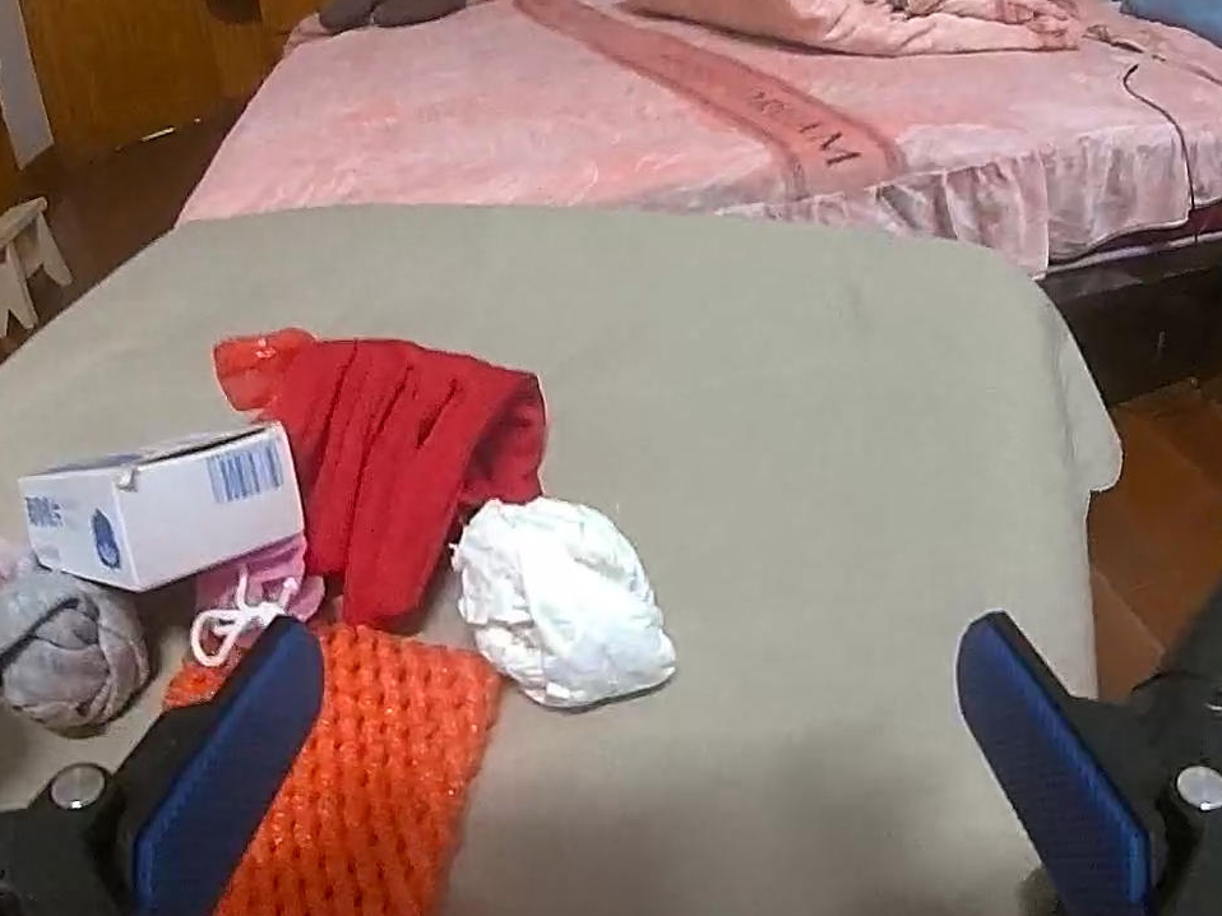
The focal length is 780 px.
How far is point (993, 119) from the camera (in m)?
0.793
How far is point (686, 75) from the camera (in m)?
0.909
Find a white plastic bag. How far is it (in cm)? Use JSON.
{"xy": [558, 601], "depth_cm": 17.2}
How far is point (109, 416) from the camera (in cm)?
30.9
